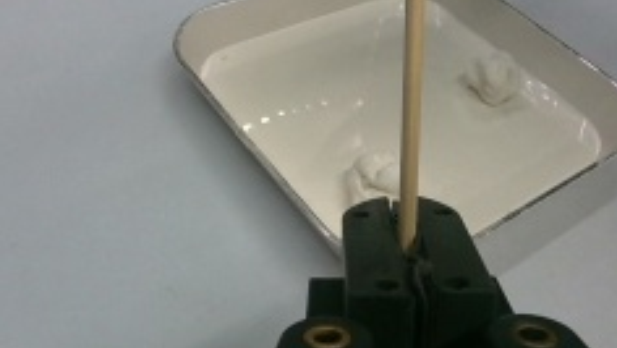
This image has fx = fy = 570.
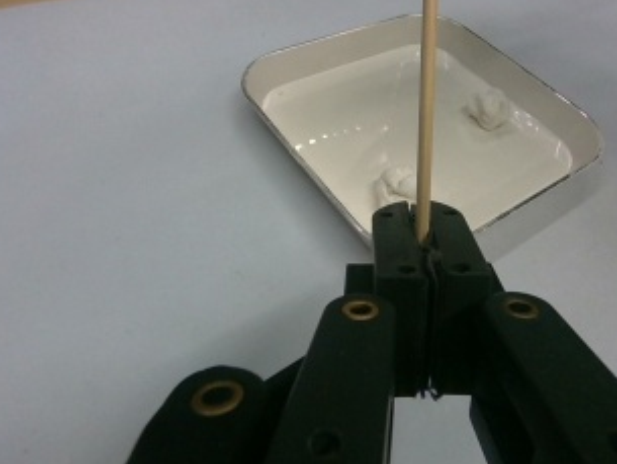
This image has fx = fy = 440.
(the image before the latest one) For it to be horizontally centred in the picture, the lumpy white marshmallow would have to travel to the left.
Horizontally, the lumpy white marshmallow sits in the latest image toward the right.
